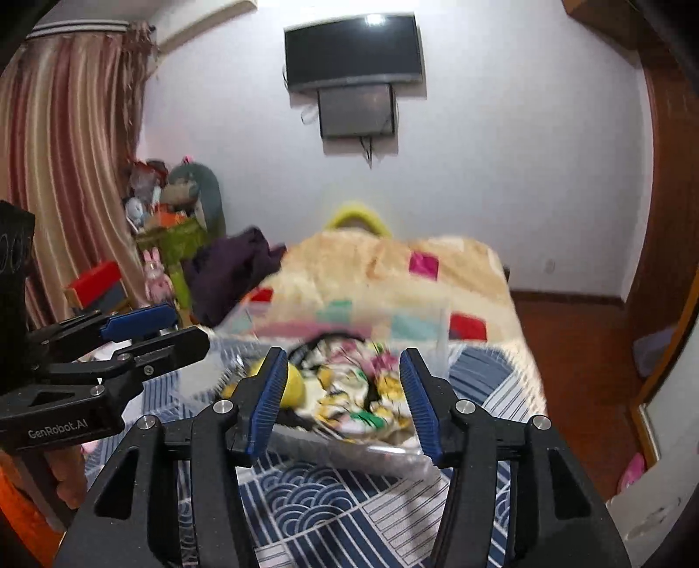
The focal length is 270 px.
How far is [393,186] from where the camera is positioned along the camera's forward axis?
1391mm

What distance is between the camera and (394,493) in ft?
0.59

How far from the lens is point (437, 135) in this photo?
1190 mm

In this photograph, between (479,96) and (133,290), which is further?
(133,290)

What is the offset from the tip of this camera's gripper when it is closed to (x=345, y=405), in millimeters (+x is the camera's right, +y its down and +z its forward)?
(2, 43, 46)

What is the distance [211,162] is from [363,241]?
4.506 feet

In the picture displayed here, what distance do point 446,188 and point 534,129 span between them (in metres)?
0.68

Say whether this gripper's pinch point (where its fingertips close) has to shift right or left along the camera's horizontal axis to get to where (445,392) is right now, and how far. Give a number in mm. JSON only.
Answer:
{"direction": "right", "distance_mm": 35}

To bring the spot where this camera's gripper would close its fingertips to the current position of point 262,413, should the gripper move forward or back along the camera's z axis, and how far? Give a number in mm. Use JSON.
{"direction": "back", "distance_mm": 49}

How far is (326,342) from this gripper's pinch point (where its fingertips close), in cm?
13.2

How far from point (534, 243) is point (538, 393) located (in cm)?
151.2

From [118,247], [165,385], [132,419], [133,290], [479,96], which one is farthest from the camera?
[133,290]

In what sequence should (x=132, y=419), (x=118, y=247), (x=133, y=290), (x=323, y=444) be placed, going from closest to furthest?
(x=323, y=444), (x=132, y=419), (x=118, y=247), (x=133, y=290)

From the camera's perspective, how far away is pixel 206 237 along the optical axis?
160.1 centimetres

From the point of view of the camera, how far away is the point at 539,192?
1.17 m

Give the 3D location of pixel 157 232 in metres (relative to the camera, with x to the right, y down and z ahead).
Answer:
(-1.086, -0.341, 1.304)

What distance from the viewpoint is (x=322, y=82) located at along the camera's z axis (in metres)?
1.11

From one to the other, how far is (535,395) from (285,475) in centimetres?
27.3

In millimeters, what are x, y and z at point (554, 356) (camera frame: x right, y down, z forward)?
(1116, 347, 1055)

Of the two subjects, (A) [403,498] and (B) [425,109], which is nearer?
(A) [403,498]

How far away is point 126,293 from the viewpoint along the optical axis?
0.94 m

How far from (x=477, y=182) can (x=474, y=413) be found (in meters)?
1.52

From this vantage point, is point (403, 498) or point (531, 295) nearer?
point (403, 498)

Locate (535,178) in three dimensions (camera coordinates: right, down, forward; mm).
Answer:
(1102, -631, 1140)

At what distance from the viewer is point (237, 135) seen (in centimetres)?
140.6

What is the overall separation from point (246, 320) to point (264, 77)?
1.45 meters

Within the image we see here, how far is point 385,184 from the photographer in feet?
4.59
